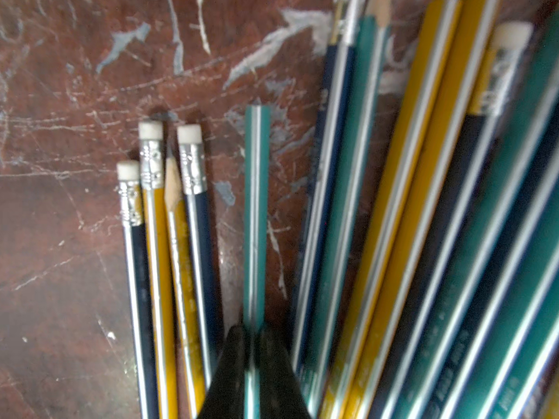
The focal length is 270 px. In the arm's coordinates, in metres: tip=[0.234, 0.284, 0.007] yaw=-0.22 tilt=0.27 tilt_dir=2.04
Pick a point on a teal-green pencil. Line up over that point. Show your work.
Teal-green pencil: pixel (259, 113)
Where the gripper would land: (255, 330)
Offset right in the picture: about 0.001 m
Offset up in the picture: about 0.072 m
Picture right, in the arm's axes = (cos(yaw), sin(yaw)) = (cos(-0.22), sin(-0.22)) = (0.976, -0.218)
Picture up, in the arm's axes = (-sin(yaw), cos(yaw)) = (0.218, 0.976)
Move = offset right * picture right + offset up * picture up = 0.001 * (0.976, -0.218) + 0.072 * (0.218, 0.976) = (0.017, 0.070) m
New position = tip + move = (0.234, 0.284) + (0.017, 0.070) = (0.251, 0.354) m
Distance to move = sqrt(0.017^2 + 0.070^2) = 0.072 m
Lined up before the move (within 0.02 m)? 0.072 >= 0.02, so no
